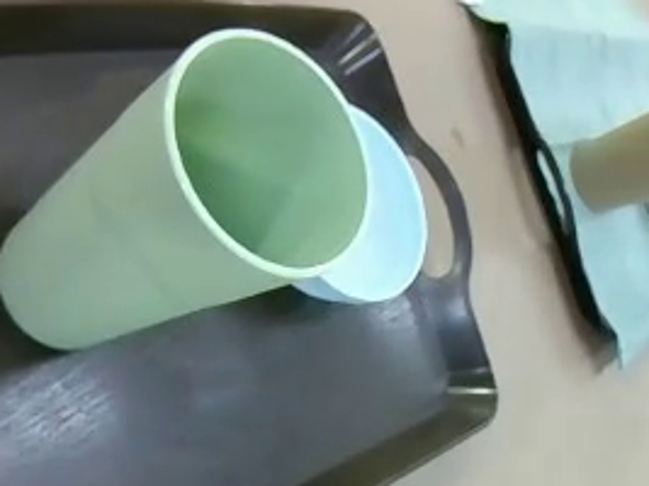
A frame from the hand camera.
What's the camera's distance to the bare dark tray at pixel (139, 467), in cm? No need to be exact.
About 40 centimeters
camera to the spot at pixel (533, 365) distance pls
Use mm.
About 649 millimeters
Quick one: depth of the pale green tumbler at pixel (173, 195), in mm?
About 261 millimeters
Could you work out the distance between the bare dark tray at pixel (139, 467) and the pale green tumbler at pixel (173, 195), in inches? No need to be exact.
About 7 inches
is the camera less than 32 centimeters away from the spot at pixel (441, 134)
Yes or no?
No
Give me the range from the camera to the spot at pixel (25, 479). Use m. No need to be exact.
About 0.36 meters
